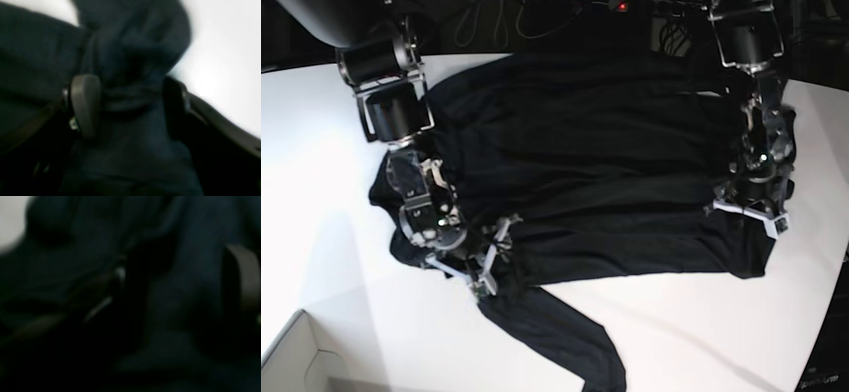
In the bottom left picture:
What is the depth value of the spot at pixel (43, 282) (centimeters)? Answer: 12.8 centimeters
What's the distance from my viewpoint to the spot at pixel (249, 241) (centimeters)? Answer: 11.9 centimeters
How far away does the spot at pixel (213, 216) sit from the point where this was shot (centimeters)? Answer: 12.4 centimeters
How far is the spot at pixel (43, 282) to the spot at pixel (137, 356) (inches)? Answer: 2.2 inches
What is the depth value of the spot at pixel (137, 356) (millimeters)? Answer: 113 millimeters
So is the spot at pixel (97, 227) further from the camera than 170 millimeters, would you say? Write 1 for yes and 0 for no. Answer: 0
